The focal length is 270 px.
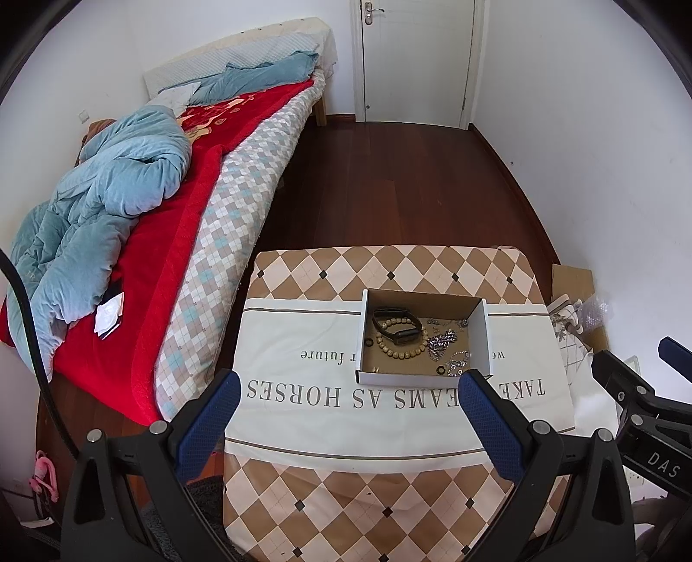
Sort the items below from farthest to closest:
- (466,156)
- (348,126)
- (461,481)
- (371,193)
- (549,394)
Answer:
1. (348,126)
2. (466,156)
3. (371,193)
4. (549,394)
5. (461,481)

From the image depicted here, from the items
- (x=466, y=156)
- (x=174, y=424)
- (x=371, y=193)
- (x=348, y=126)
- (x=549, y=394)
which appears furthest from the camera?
(x=348, y=126)

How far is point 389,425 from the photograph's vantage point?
1.105ft

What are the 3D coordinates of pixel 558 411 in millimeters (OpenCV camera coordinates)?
(357, 201, 312)

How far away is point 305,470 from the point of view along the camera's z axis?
1.000ft

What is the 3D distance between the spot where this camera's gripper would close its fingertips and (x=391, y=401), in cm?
26.2

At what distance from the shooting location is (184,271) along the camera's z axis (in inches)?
18.34

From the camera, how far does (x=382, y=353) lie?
39.5 cm

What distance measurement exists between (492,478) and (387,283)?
14.63 inches

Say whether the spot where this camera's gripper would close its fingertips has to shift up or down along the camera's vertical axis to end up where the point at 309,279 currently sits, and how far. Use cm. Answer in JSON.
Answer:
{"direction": "up", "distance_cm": 5.9}

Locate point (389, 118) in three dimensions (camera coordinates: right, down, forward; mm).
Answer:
(333, -1413, 1795)

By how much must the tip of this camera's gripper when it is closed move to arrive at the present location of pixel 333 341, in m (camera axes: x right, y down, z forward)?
(-0.023, 0.040, 0.279)

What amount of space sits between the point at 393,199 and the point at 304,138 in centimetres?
95.9

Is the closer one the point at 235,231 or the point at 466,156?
the point at 235,231

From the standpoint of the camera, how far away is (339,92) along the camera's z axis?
1.612 meters

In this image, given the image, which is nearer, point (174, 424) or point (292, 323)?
point (174, 424)

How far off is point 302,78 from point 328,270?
1.408 metres

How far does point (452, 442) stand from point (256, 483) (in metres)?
0.288

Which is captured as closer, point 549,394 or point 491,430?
point 491,430

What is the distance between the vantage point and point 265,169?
0.705 metres

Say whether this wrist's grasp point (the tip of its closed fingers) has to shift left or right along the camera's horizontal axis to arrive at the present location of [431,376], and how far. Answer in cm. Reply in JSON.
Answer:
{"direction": "right", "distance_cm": 10.3}

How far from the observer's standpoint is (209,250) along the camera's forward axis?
508 millimetres

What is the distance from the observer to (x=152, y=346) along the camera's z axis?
0.361 meters

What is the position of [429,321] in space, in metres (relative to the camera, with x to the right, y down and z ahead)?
(0.132, 0.046, 0.418)

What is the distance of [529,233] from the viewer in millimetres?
1129

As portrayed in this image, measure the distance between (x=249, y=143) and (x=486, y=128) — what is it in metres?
1.696

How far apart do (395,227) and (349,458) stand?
40.16 inches
